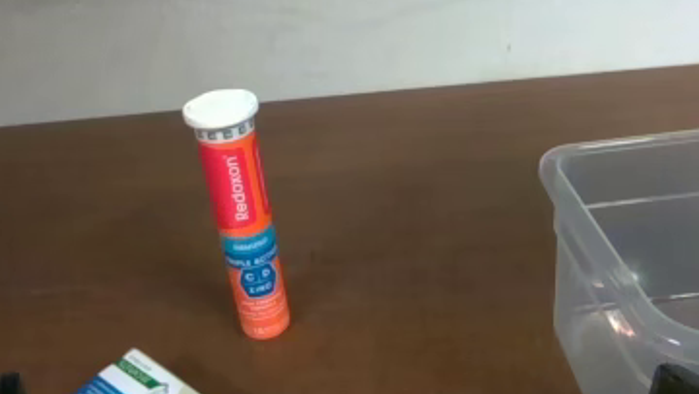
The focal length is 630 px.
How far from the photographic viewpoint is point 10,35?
1.936 ft

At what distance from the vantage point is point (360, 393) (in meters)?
0.309

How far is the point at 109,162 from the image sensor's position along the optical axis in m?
0.546

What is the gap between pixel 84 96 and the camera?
0.622m

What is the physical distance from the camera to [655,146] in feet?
0.952

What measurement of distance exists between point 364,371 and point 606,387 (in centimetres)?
11.6

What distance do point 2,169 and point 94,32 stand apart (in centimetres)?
15.2

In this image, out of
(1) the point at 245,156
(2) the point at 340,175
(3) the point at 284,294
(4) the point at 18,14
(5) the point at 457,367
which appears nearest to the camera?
(1) the point at 245,156

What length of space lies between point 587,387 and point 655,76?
0.405 metres

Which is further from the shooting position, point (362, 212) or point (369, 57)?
point (369, 57)

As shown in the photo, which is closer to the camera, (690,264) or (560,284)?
(560,284)

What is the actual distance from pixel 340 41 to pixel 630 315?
0.443 meters

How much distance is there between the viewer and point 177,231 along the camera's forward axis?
444 millimetres

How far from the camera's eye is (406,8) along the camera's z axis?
57.8cm

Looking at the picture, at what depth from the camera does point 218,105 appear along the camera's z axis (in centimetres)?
28.3

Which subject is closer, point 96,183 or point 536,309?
point 536,309

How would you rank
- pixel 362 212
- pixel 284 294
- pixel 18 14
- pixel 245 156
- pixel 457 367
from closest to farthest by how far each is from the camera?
pixel 245 156 → pixel 457 367 → pixel 284 294 → pixel 362 212 → pixel 18 14

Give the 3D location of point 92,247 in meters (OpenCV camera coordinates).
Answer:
(-0.179, 0.035, 0.437)

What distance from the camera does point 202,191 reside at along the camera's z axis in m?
0.488

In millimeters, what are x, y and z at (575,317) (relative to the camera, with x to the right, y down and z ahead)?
(100, 53, 283)

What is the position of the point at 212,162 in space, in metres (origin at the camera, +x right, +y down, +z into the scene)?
(-0.062, -0.016, 0.285)

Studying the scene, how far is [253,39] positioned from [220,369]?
0.357m

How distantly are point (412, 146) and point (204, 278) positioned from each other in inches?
8.25
